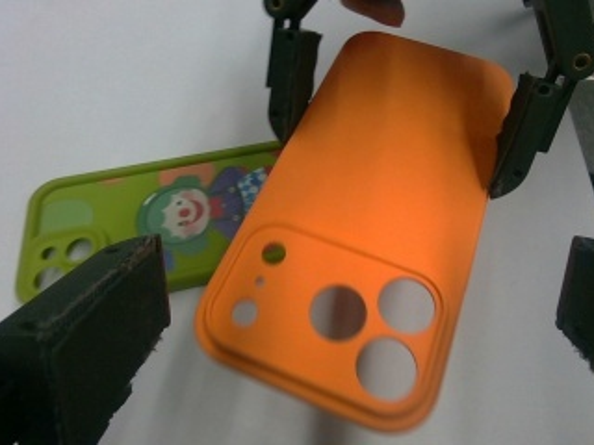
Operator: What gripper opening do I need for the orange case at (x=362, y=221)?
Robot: about 7.4 cm
